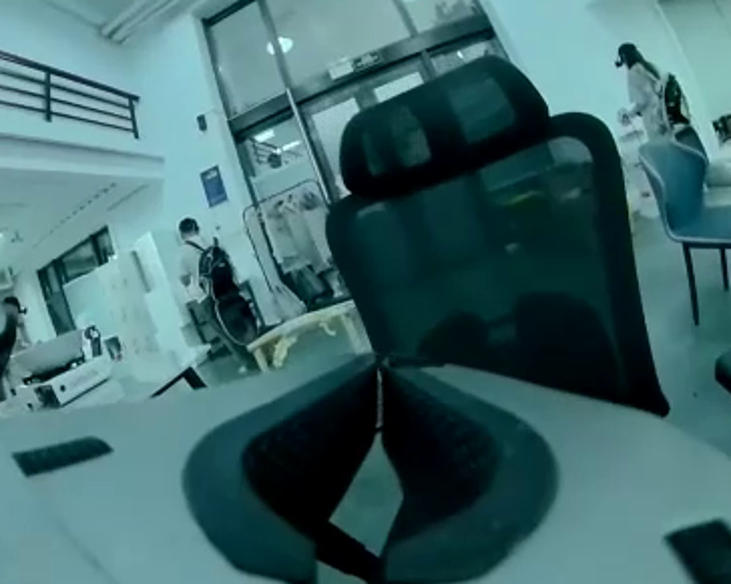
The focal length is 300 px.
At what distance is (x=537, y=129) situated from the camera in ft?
1.225

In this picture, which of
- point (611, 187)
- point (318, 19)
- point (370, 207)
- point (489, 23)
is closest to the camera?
point (611, 187)

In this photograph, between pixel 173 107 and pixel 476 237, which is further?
pixel 173 107

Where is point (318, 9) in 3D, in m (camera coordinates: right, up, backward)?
(-0.634, 3.436, -2.677)

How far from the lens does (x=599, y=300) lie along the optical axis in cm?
39.2

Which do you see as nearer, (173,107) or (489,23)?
(489,23)

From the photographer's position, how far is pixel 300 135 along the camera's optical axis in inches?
123.67

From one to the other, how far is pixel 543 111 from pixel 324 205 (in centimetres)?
299.1

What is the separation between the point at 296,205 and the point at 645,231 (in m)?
3.302

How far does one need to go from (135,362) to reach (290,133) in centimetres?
358.7

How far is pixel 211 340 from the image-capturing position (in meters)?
3.537

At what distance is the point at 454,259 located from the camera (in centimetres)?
48.0

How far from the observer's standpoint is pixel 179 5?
2.492 m

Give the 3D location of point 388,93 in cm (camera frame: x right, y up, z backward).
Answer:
(25.2, 215.1, -283.0)

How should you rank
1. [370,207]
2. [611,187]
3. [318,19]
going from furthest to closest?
[318,19], [370,207], [611,187]

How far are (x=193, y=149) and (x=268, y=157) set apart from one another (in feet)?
3.083

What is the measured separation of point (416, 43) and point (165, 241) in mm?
3760

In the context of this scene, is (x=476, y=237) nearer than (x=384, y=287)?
Yes

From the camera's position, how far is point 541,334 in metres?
0.436

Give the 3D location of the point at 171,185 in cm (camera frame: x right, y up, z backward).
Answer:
(-245.4, 120.3, -327.7)

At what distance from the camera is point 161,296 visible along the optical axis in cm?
328.2

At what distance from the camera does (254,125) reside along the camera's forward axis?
3161mm

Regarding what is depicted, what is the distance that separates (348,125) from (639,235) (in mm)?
2846
